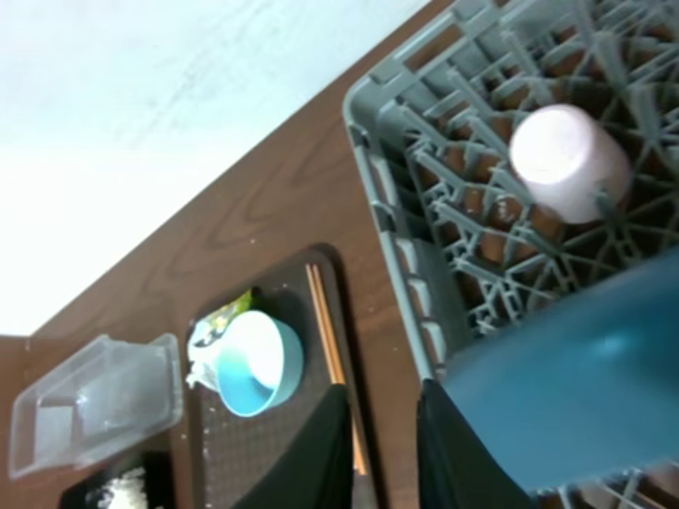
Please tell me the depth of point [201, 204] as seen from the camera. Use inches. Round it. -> approx. 31 inches
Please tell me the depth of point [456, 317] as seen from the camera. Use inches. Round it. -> approx. 16 inches
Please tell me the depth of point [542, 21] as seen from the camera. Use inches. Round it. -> approx. 16 inches
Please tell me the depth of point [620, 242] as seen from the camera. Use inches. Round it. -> approx. 13 inches
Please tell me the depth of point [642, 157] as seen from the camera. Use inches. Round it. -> approx. 13 inches
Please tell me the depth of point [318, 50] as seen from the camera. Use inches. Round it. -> approx. 23 inches
